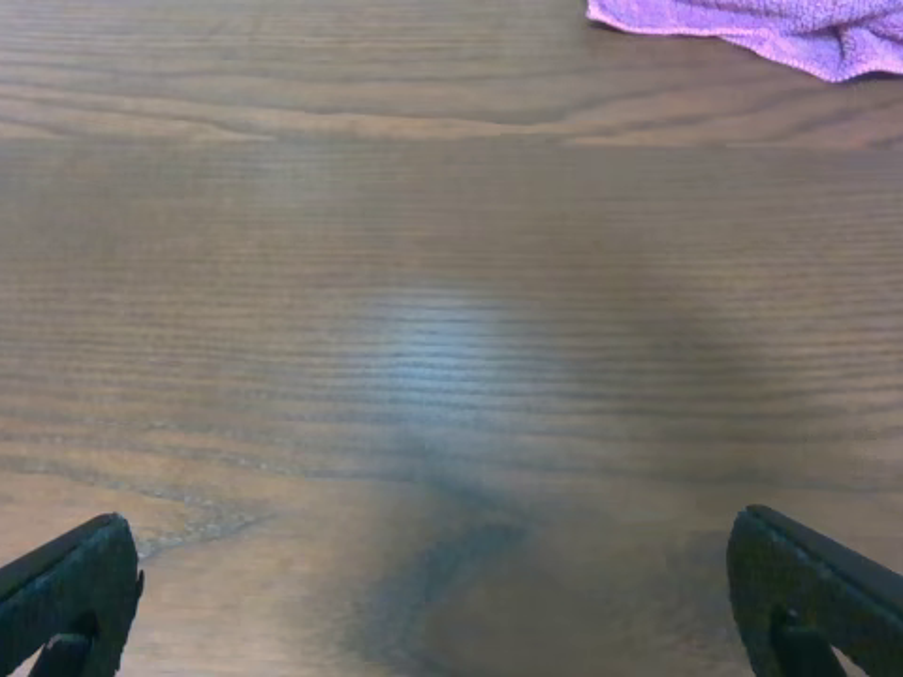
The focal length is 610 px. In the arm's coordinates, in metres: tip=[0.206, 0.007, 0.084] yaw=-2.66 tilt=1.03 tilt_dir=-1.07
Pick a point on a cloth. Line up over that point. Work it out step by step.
Cloth: at (841, 38)
Going straight down, the gripper lands at: (427, 646)
Gap right in the image ≈ 0.213 m
Gap up in the image ≈ 0.279 m
Image right, in the arm's axes = (cos(yaw), sin(yaw)) = (cos(-2.66), sin(-2.66)) = (-0.886, -0.463)
Image up, in the arm's axes = (-sin(yaw), cos(yaw)) = (0.463, -0.886)
Move = gap right × image right + gap up × image up = 0.213 × (-0.886, -0.463) + 0.279 × (0.463, -0.886) = (-0.060, -0.346) m
Target = tip + move = (0.206, 0.007) + (-0.060, -0.346) = (0.146, -0.339) m
Length of the move = √((-0.060)² + (-0.346)²) = 0.351 m
Already lined up (within 0.02 m)? 0.351 ≥ 0.02, so no
